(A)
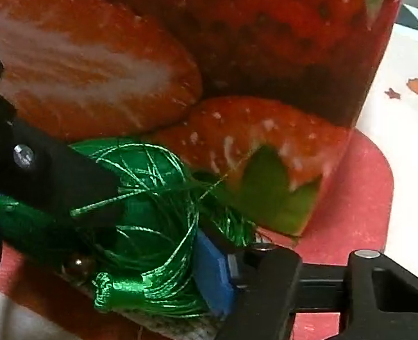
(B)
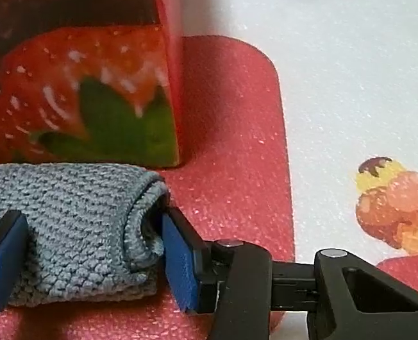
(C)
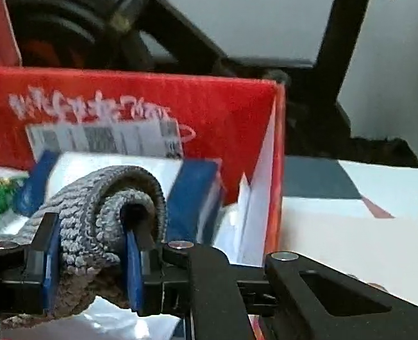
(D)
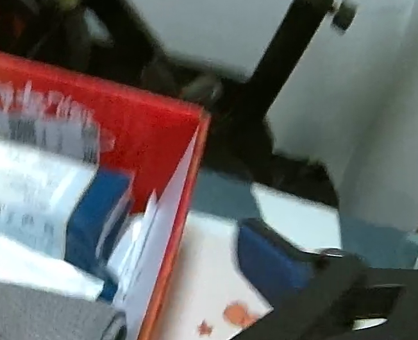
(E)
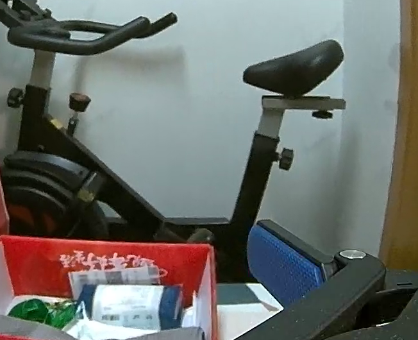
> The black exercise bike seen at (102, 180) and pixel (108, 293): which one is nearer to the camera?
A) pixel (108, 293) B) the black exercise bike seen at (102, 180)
A) pixel (108, 293)
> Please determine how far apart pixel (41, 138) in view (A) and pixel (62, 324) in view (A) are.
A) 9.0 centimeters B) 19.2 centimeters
A) 9.0 centimeters
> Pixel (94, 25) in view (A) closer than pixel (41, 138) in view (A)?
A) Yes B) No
B) No
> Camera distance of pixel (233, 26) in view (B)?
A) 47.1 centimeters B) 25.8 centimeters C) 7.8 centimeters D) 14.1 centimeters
B) 25.8 centimeters
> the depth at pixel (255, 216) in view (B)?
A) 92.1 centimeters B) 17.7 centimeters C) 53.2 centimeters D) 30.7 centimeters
B) 17.7 centimeters
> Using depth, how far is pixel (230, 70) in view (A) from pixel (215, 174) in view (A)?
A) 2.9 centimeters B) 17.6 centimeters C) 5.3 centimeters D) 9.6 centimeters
C) 5.3 centimeters
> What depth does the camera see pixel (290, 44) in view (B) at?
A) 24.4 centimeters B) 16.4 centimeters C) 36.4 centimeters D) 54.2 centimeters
A) 24.4 centimeters
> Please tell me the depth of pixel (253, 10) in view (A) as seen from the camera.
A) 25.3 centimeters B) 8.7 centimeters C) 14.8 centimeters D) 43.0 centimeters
C) 14.8 centimeters
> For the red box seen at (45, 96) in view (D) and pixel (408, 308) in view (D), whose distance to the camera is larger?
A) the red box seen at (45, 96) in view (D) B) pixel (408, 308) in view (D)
A) the red box seen at (45, 96) in view (D)
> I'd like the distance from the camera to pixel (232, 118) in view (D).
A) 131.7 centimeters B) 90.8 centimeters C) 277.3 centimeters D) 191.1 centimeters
B) 90.8 centimeters
